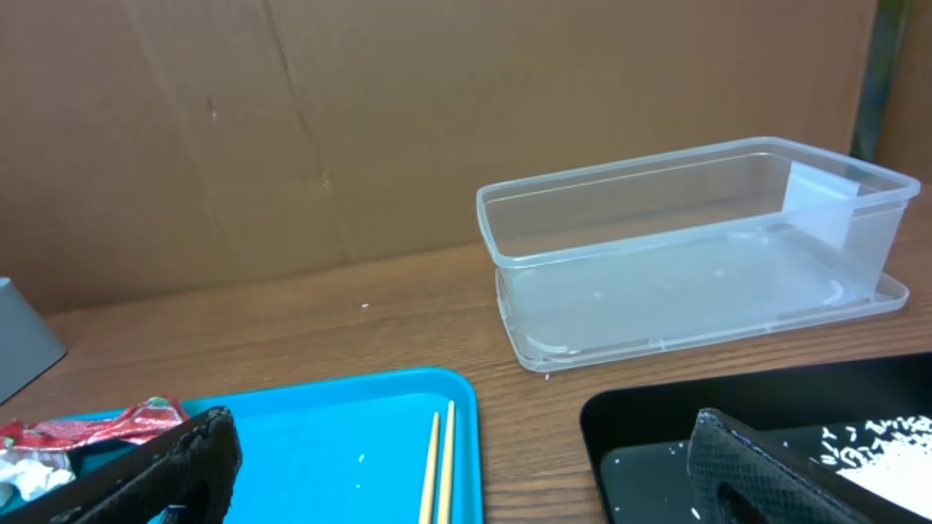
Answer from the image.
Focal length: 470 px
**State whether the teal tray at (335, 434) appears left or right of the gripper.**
Left.

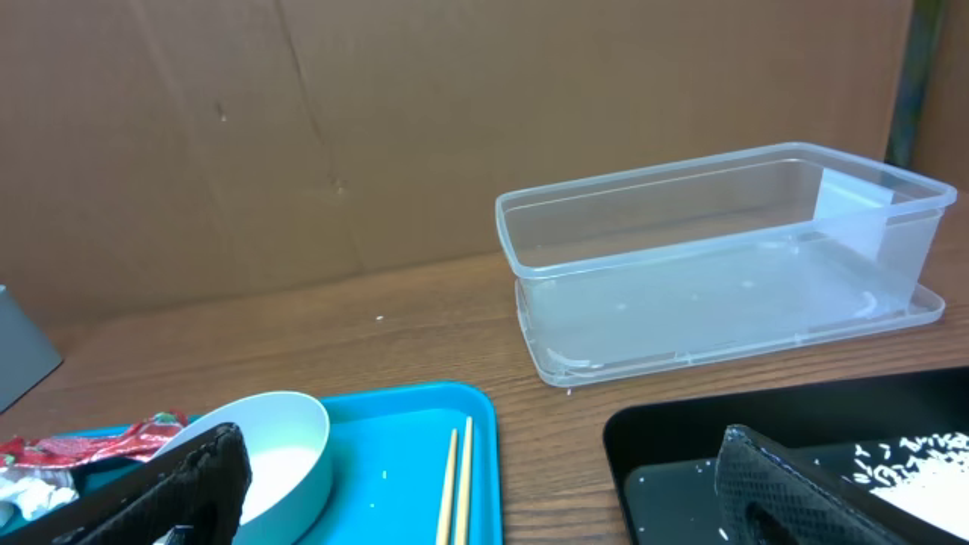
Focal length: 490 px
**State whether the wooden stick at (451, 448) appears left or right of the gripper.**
Left.

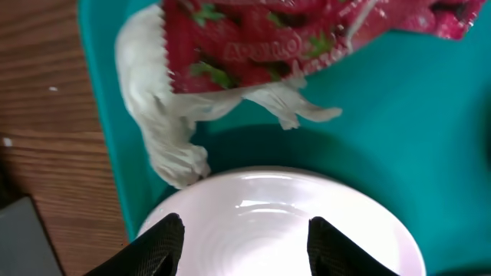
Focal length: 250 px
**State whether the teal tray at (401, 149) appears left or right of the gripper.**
Right.

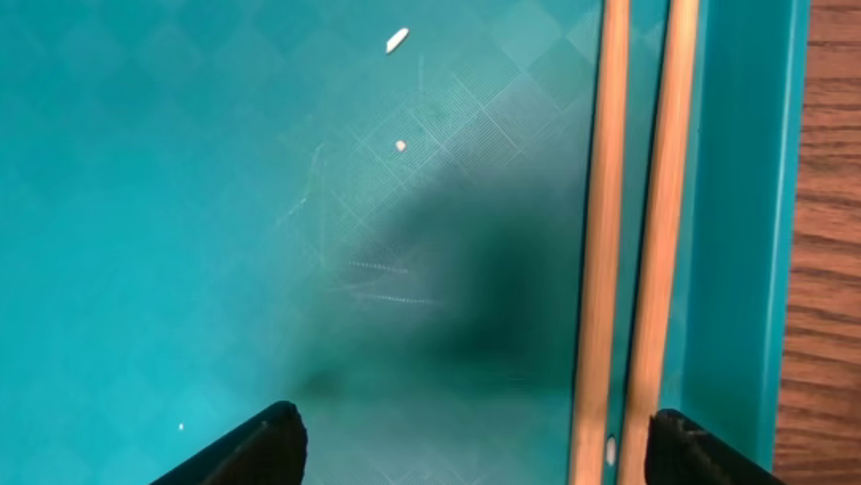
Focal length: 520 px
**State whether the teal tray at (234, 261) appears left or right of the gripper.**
Left.

